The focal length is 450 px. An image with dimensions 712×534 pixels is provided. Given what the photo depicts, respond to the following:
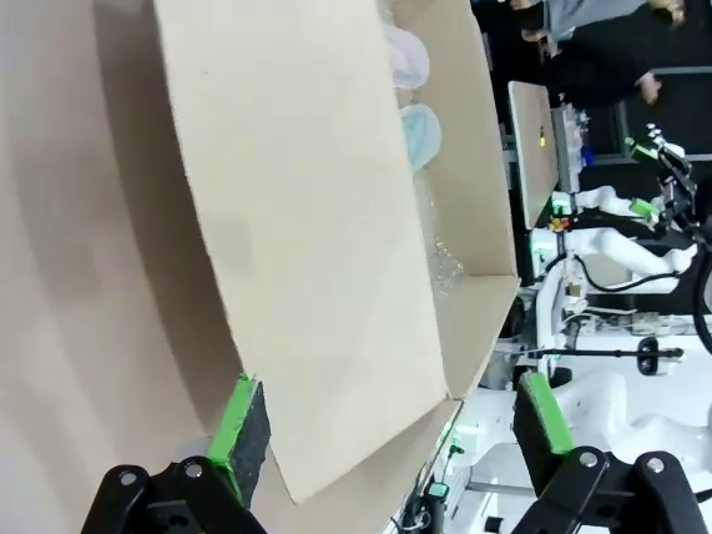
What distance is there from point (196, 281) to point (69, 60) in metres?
0.141

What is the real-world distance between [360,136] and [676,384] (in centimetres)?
403.1

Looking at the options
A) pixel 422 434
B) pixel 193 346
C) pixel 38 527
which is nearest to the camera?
pixel 38 527

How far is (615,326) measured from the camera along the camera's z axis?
459.2cm

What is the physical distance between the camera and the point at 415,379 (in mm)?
269

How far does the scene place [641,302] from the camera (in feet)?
14.262

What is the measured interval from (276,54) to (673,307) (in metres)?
5.290

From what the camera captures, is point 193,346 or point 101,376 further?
point 193,346

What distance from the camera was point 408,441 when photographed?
1.573 ft

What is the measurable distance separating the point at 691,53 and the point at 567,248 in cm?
310.5

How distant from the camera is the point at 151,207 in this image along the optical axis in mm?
223

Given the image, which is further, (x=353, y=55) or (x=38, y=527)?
(x=353, y=55)

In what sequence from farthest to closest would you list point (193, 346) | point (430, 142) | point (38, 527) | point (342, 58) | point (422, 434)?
point (422, 434) → point (430, 142) → point (193, 346) → point (342, 58) → point (38, 527)

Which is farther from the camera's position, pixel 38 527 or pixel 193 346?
pixel 193 346

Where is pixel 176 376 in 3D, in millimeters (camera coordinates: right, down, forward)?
(-100, 60, 233)

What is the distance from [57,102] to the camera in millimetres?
173

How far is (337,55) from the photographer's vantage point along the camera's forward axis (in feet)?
0.712

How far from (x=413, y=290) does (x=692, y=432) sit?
2.750 feet

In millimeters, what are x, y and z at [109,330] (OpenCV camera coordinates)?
(-122, 31, 199)

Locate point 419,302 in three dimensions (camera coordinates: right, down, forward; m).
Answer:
(0.038, 0.021, 0.267)

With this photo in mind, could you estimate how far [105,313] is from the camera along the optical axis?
0.198m

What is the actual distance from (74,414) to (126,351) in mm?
44

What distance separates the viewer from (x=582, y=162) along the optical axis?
425.0 cm
